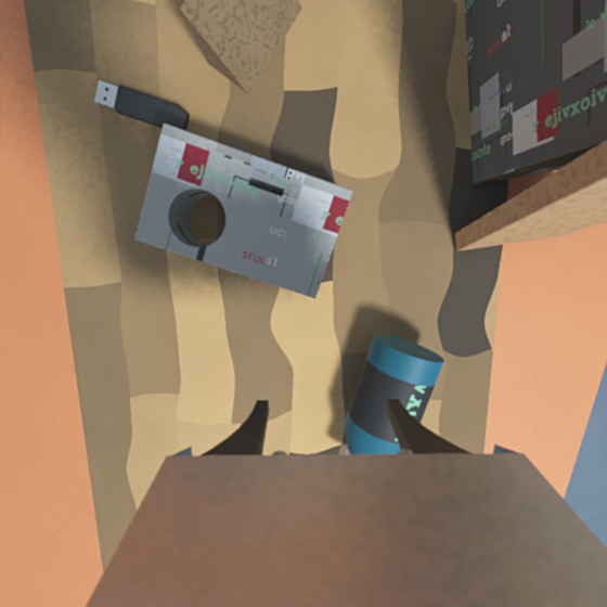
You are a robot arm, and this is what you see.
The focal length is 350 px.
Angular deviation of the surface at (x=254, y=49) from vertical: 31°
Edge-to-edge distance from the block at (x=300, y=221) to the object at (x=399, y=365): 4.6 cm
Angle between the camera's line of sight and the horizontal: 80°
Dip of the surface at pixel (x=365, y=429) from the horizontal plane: 41°
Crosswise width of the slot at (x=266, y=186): 0.4 cm
